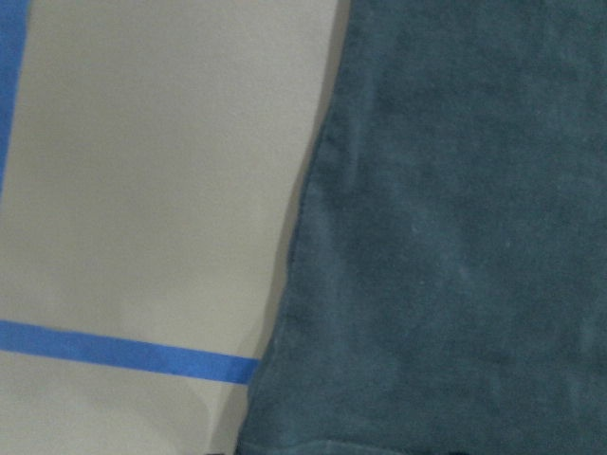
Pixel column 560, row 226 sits 6.6 inches from the camera.
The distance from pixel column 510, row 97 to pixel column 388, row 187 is 2.1 inches.
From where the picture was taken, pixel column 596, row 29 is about 6.1 inches away.
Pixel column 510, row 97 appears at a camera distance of 6.1 inches.
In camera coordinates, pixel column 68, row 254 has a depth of 5.5 inches.
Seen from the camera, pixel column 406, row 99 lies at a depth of 5.8 inches.
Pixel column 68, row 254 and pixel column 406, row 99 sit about 4.8 inches from each other.
